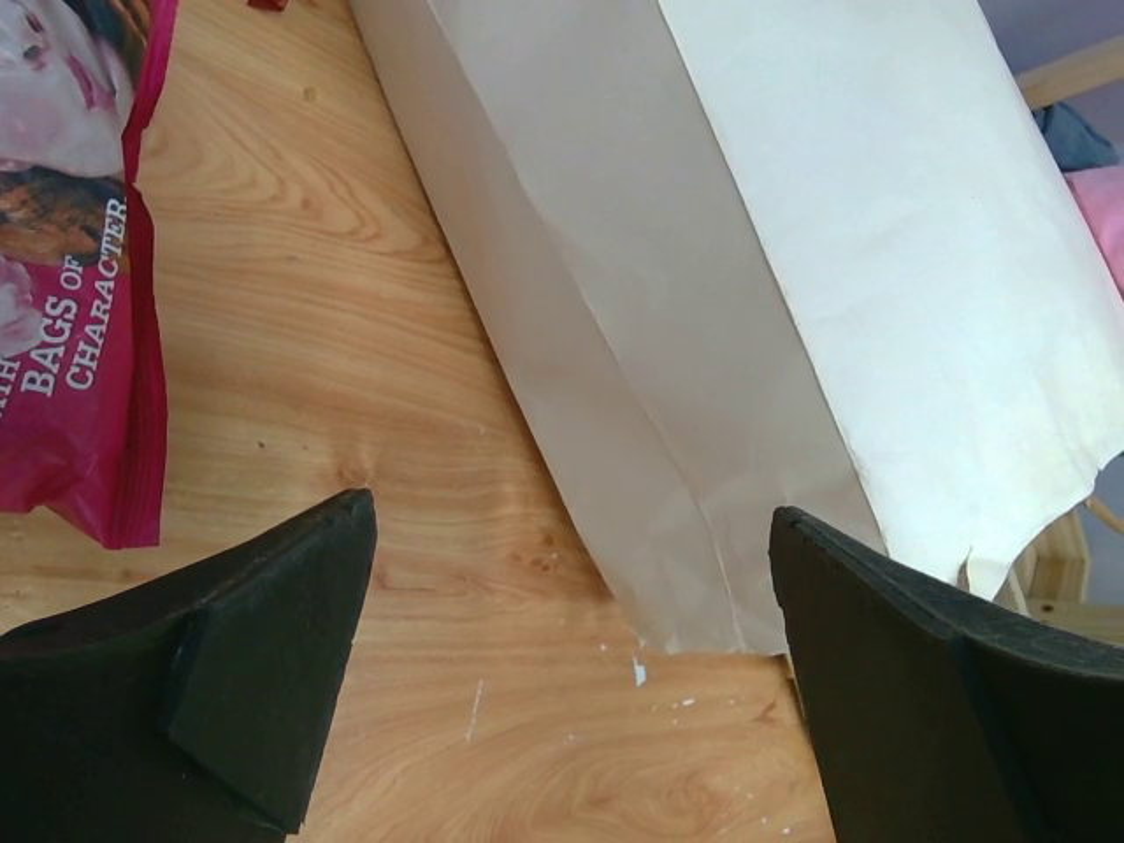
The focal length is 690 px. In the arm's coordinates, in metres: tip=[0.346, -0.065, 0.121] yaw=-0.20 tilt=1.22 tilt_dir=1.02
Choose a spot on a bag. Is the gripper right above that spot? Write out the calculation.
Bag: pixel (778, 255)
Going straight down, the gripper lands at: (343, 528)
Error right in the image: about 0.062 m
Error up in the image: about 0.076 m
Image right, in the arm's axes = (cos(yaw), sin(yaw)) = (cos(-0.20), sin(-0.20)) = (0.980, -0.199)
Image up, in the arm's axes = (-sin(yaw), cos(yaw)) = (0.199, 0.980)
Move = error right * image right + error up * image up = 0.062 * (0.980, -0.199) + 0.076 * (0.199, 0.980) = (0.076, 0.062) m
Goal = tip + move = (0.346, -0.065) + (0.076, 0.062) = (0.422, -0.003) m
Length of the move = sqrt(0.076^2 + 0.062^2) = 0.098 m
Lined up (within 0.02 m)? 0.098 >= 0.02, so no
